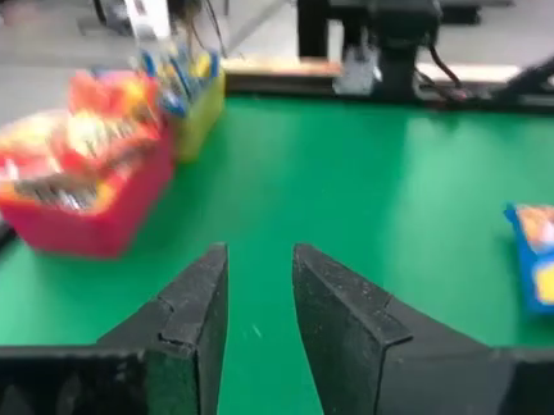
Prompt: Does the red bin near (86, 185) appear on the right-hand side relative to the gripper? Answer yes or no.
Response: no

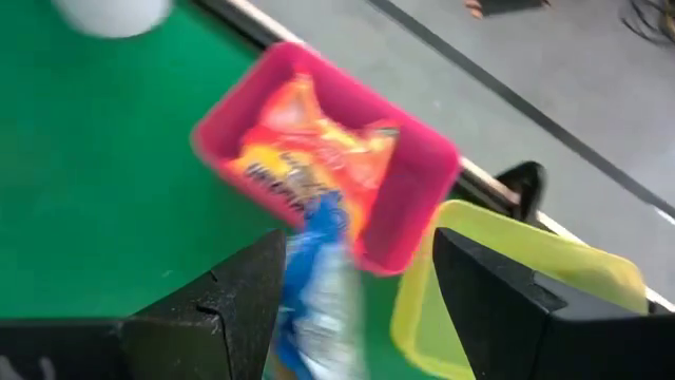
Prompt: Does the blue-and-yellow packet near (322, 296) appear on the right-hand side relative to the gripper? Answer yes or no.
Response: no

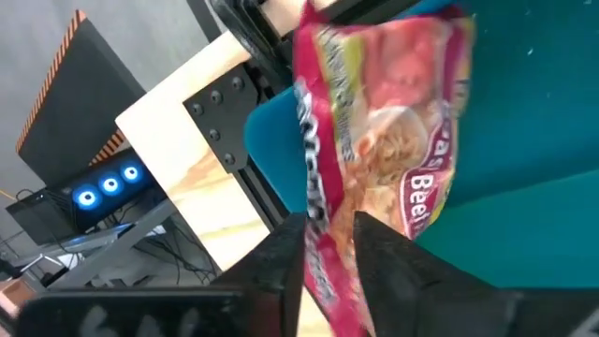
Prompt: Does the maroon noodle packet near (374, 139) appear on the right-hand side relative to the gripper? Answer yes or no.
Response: yes

